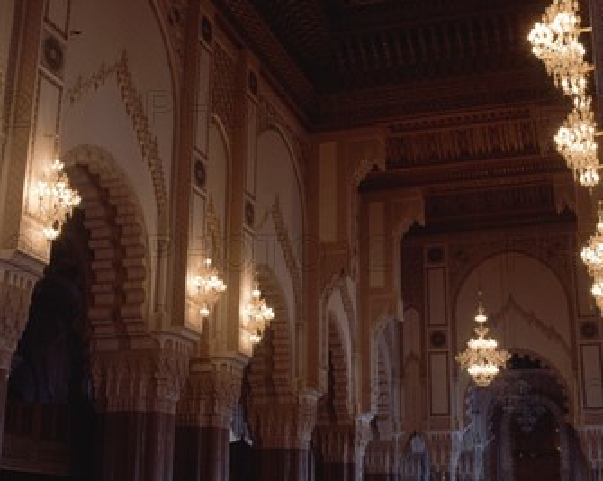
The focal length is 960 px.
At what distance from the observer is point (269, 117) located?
14.1 metres

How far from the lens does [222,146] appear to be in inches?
490

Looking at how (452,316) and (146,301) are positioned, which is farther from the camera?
(452,316)

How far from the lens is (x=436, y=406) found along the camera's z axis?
64.4 ft

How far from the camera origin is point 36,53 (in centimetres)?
825

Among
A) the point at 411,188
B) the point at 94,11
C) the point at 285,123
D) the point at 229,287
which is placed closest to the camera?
the point at 94,11

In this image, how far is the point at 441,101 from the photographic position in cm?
1480

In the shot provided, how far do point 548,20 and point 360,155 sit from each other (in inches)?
269

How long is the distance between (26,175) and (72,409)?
307 inches

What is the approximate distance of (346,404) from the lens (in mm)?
16980

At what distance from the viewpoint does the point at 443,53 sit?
14.5 m

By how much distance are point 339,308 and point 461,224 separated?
4.62 metres

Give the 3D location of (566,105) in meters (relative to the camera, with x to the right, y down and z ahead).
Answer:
(4.10, -2.09, 14.67)

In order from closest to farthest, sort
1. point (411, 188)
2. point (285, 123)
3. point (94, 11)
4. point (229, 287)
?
1. point (94, 11)
2. point (229, 287)
3. point (285, 123)
4. point (411, 188)

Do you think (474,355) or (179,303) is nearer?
(179,303)

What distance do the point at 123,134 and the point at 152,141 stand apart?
1.94ft

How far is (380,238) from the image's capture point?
17942mm

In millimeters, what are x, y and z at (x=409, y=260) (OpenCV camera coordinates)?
(2324, 424, 20493)

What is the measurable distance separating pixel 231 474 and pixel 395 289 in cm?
506

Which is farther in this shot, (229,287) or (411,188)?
(411,188)

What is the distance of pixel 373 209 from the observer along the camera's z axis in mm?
18171

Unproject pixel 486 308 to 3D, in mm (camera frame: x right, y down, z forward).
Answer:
(3839, 1414, 19707)

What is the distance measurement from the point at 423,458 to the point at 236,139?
1128 cm
